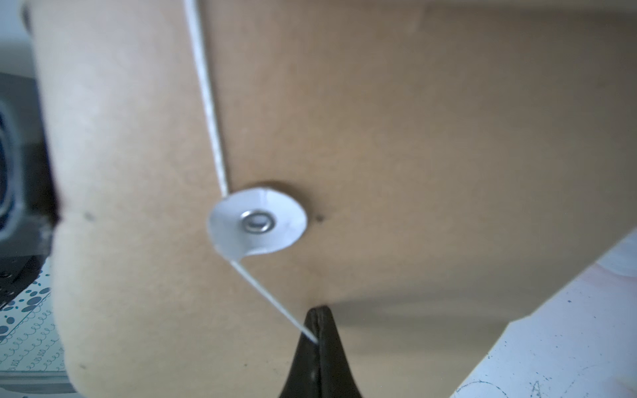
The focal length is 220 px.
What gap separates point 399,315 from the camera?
0.344ft

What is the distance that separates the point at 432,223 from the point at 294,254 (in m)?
0.05

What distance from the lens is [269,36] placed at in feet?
0.14

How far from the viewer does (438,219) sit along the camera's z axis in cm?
7.2

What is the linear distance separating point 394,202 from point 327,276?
38mm

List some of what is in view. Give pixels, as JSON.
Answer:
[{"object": "white string", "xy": [210, 103]}]

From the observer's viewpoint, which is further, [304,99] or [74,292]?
[74,292]

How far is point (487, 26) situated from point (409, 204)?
0.04 meters

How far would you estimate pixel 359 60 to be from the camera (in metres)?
0.05

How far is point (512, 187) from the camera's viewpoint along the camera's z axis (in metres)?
0.07

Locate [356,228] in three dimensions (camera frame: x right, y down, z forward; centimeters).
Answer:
(1.3, 1.0, 7.3)

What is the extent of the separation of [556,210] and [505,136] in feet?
0.13

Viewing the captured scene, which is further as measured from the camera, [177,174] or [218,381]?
[218,381]

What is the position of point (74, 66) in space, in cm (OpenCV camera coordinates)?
(-4.7, -2.3, 4.4)

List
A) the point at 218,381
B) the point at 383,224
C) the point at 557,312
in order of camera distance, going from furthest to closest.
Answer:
the point at 557,312, the point at 218,381, the point at 383,224

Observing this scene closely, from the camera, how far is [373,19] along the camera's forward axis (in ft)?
0.14

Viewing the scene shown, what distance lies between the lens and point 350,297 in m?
0.09

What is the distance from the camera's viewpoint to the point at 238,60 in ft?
0.15
